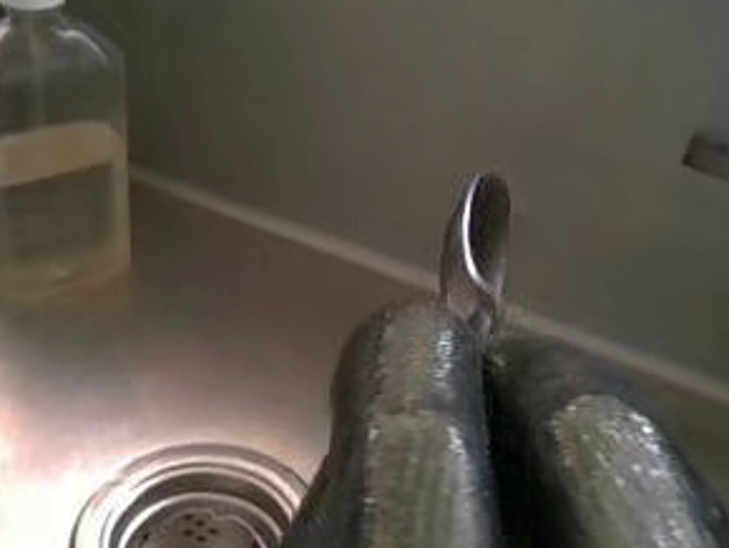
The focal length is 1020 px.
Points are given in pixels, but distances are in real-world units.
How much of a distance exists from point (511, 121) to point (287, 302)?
0.514 ft

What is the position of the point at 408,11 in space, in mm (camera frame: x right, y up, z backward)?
(20, 124, -485)

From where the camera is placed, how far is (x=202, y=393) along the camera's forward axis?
0.500 m

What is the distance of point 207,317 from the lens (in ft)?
1.769

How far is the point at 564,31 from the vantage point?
1.487 ft

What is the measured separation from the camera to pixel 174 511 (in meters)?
0.445

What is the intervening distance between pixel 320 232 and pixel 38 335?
0.168 m

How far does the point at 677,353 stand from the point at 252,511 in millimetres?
225

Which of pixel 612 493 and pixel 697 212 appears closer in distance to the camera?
pixel 612 493

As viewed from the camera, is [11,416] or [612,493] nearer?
[612,493]

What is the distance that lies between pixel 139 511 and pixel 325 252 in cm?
19.5

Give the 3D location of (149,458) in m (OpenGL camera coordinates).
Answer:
(-0.100, -0.086, -0.464)

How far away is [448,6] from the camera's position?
474 millimetres

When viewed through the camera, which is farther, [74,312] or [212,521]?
[74,312]

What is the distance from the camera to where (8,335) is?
513 mm

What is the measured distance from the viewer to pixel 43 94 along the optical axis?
470mm

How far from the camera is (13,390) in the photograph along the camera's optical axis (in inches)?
19.12
